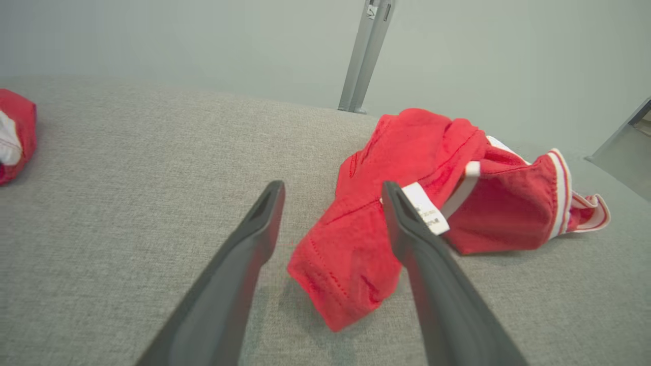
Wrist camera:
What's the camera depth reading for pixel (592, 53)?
0.659 m
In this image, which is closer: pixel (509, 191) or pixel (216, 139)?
Pixel (509, 191)
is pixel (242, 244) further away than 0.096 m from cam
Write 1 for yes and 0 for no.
0
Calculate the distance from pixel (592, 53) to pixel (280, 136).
0.941 m
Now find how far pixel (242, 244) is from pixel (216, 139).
0.201 m
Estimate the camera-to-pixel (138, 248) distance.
0.149 m
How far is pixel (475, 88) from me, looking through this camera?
0.703 m
